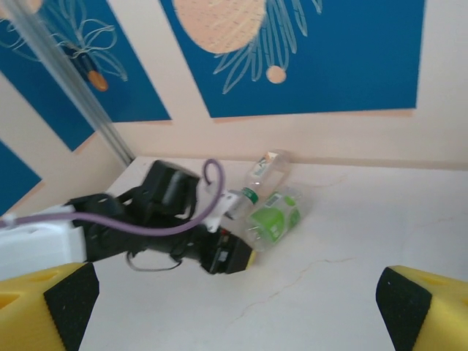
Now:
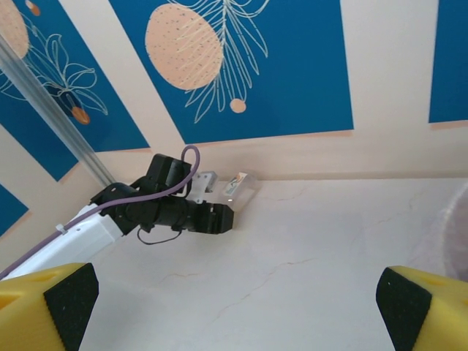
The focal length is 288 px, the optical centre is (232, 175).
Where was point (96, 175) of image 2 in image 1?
[112, 147]
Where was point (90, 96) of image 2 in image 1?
[108, 58]
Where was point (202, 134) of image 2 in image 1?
[231, 108]
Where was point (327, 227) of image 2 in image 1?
[373, 223]
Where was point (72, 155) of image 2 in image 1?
[88, 124]
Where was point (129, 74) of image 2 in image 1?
[152, 33]
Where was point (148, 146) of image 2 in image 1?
[169, 118]
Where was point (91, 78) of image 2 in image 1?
[110, 37]
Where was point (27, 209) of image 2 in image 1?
[40, 179]
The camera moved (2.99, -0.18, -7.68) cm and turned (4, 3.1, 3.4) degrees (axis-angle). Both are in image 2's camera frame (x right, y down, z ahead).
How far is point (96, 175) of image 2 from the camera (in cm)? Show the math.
In image 1: (112, 147)
Lens distortion: small
Without the rotation = (112, 147) rotated by (-4, -3.1, -3.4) degrees = (93, 175)
Shift in x = 93 - 96 = -3 px, too small to triangulate
Estimated depth ≈ 97.4 cm
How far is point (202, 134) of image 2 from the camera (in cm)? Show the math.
In image 1: (231, 108)
Lens distortion: small
Without the rotation = (231, 108) rotated by (-4, -3.1, -3.4) degrees = (212, 129)
Shift in x = 212 - 202 = 10 px
Pixels from centre = 212 - 232 = -20 px
Depth = (focal length × move right - pixels from centre × move ahead) / shift = (288 × 2.99 - (-20) × (-7.68)) / 10 = (861.12 - 153.6) / 10 = 707.52 / 10 = 70.8 cm
